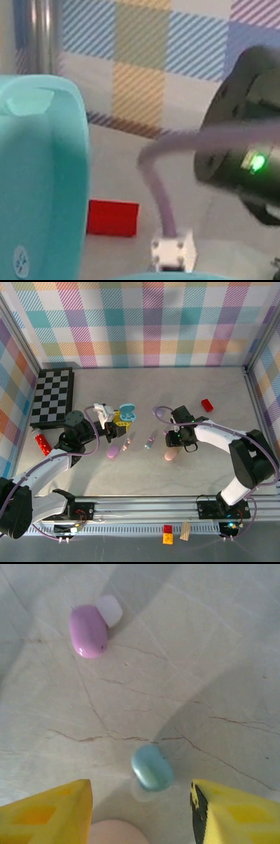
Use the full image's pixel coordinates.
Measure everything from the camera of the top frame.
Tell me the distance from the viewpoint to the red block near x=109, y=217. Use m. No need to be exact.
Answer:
Close to 0.56 m.
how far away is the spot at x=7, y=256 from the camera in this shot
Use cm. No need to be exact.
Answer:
I'd estimate 8 cm.
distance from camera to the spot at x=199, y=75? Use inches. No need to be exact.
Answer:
Around 32 in.
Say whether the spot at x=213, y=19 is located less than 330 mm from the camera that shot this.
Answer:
no
